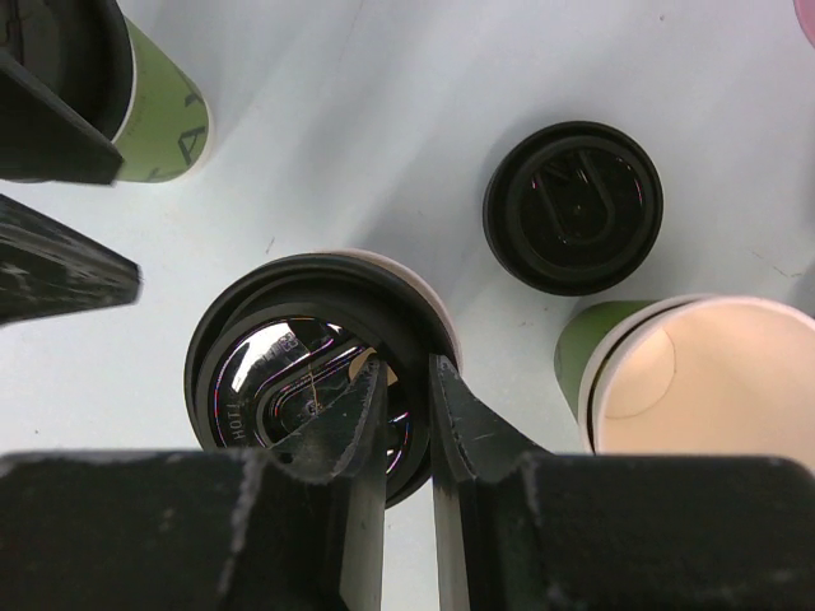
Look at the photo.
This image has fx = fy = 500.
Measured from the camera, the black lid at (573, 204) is twenty-five centimetres away.
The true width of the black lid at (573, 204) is nine centimetres.
